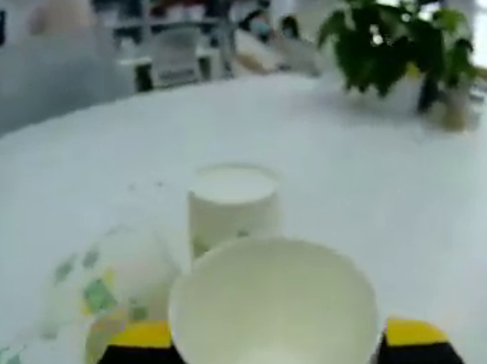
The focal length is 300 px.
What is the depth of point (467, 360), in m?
0.144
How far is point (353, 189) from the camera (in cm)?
34.1
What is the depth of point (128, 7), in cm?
380.9
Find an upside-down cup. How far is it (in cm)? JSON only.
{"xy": [234, 206], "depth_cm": 15.0}
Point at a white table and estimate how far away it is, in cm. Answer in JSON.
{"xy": [467, 184], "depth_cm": 36.5}
